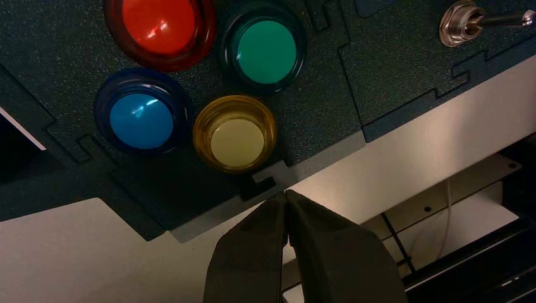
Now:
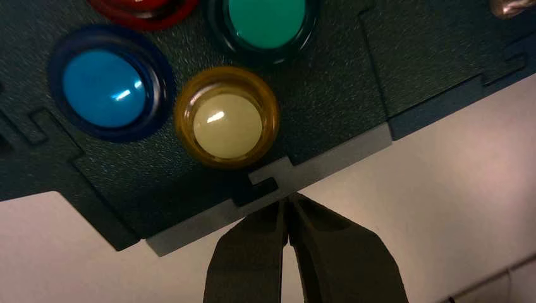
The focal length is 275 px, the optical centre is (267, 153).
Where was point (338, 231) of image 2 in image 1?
on the gripper
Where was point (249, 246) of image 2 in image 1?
on the gripper
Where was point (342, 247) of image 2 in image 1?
on the gripper
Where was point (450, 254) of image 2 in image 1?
hidden
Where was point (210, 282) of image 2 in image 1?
on the gripper
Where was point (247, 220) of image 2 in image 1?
on the gripper
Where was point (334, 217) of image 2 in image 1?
on the gripper
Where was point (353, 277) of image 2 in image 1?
on the gripper
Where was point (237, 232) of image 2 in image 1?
on the gripper
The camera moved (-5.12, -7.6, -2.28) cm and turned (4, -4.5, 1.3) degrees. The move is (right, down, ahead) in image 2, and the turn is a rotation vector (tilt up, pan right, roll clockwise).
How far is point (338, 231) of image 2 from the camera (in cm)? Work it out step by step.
Match in image 1: it moves with the camera, so can't triangulate
Depth by eye ≈ 8.8 cm
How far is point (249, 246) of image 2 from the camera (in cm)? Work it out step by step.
Match in image 1: it moves with the camera, so can't triangulate
Depth by eye ≈ 8.1 cm
